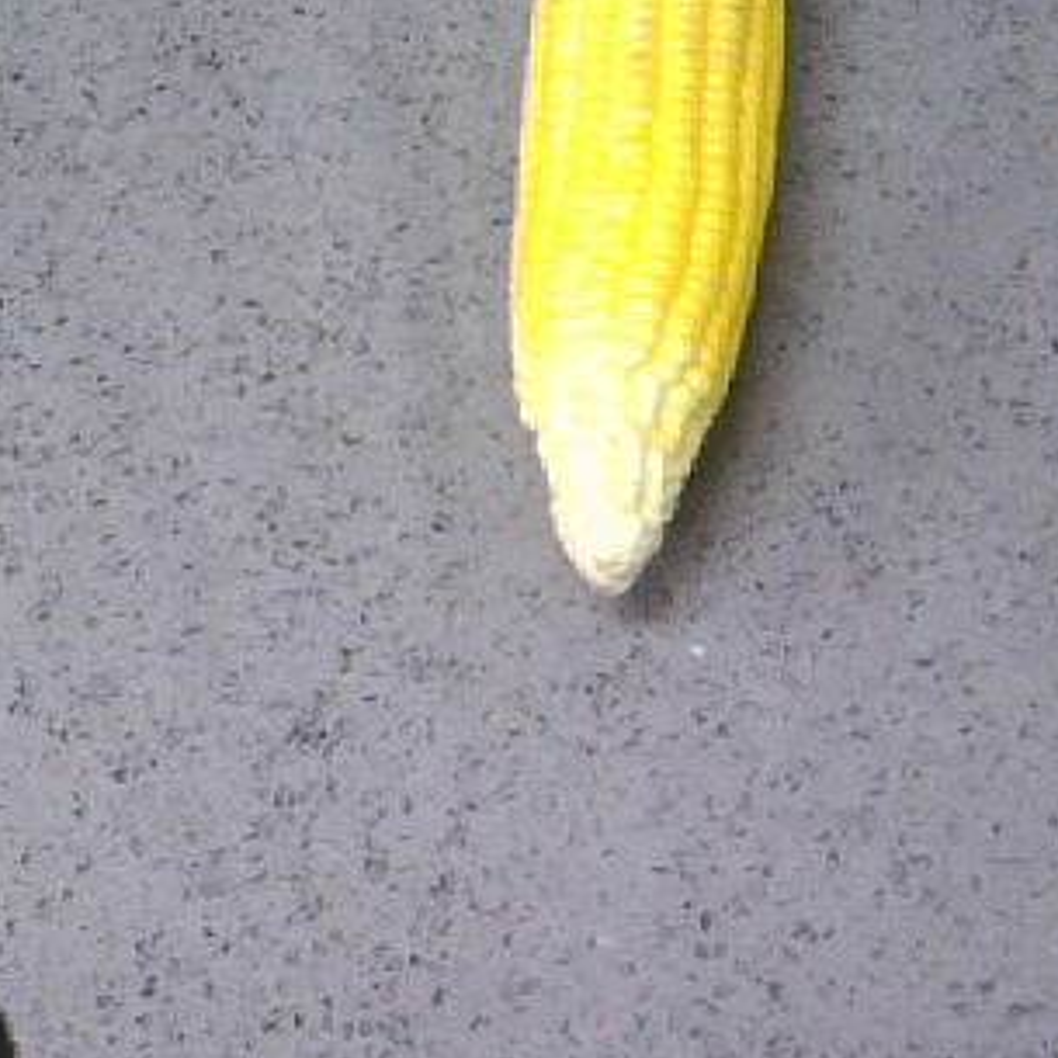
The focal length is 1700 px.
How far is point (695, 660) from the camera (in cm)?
29.1
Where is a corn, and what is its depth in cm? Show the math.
Position in the image: (660, 1)
Edge pixels: (517, 193), (763, 211)
Apparent size = √((763 − 517)² + (211 − 193)²) = 247 px
Actual size ≈ 4.3 cm
Distance from the camera = focal length × actual size ÷ apparent size = 1700 × 4.3 ÷ 247 = 29.6 cm
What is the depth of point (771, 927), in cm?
26.6
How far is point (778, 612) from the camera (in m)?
0.296
